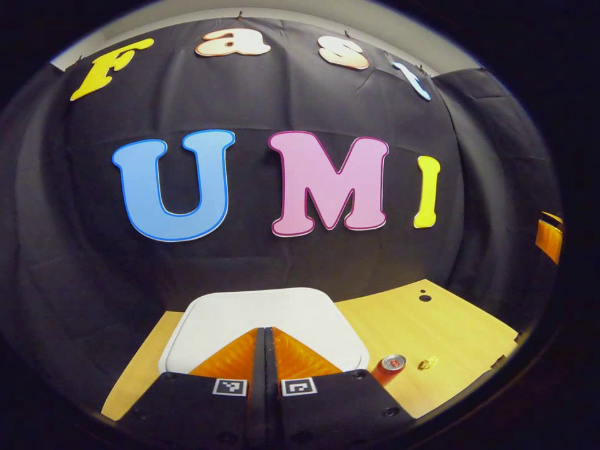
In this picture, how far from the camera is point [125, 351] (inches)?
Around 17.8 in.
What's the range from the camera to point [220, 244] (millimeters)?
Around 517 mm.
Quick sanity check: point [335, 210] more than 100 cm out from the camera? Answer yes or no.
No.
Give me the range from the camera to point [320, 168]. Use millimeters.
Around 514 mm.
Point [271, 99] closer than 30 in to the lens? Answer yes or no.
Yes.
